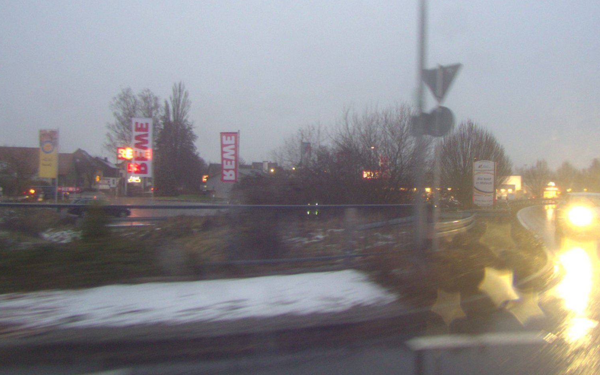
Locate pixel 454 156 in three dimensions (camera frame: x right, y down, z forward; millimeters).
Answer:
(12705, -2413, 32354)

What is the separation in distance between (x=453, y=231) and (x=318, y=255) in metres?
3.56

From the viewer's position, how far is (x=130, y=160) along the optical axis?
2780 cm

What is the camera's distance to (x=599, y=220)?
12.4m

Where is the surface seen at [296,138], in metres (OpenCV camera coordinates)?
(-0.18, -2.51, 21.25)

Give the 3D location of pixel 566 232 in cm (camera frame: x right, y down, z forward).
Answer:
(900, 146, 1323)

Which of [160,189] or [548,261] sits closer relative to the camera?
[548,261]

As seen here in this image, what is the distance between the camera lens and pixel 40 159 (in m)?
34.0

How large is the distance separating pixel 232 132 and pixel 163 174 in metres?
45.3

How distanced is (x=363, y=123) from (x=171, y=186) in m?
60.3

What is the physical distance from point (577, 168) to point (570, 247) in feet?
236

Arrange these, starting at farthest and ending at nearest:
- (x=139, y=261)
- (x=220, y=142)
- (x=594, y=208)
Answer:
(x=220, y=142), (x=139, y=261), (x=594, y=208)

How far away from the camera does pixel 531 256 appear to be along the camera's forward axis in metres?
8.28

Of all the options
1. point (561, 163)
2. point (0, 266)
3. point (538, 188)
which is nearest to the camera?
point (0, 266)

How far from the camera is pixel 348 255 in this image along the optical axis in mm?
9696

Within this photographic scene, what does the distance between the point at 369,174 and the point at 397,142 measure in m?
2.87

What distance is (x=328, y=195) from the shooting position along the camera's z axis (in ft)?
75.3

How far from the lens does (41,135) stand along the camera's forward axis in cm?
3412

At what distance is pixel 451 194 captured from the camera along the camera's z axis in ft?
75.0

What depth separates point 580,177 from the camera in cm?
6754

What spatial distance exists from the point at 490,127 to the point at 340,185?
57.6 ft

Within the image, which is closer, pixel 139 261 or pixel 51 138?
pixel 139 261

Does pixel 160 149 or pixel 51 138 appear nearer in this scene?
pixel 51 138
